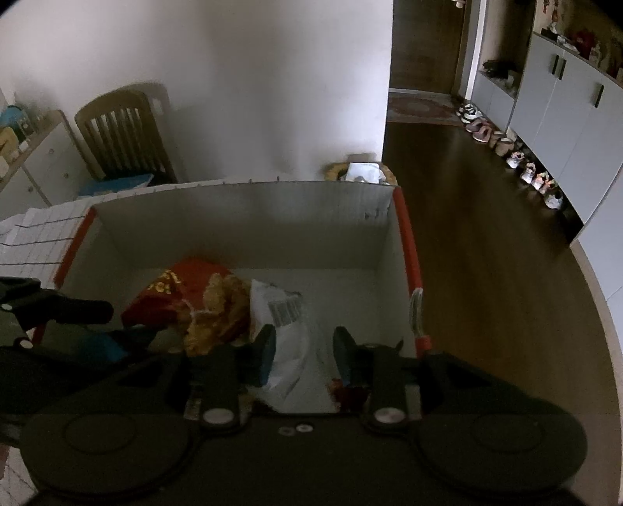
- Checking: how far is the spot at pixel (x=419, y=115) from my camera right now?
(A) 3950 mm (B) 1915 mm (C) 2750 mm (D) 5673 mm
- (B)
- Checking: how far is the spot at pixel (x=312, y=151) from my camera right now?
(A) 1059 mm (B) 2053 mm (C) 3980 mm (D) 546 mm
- (A)
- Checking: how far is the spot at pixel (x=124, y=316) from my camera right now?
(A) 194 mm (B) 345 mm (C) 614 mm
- (A)
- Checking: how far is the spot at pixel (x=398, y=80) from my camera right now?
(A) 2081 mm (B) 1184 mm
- (A)
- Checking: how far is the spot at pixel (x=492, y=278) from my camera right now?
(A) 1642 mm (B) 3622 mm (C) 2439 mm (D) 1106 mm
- (D)
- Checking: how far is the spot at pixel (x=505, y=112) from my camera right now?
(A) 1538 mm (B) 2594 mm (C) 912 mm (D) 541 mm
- (A)
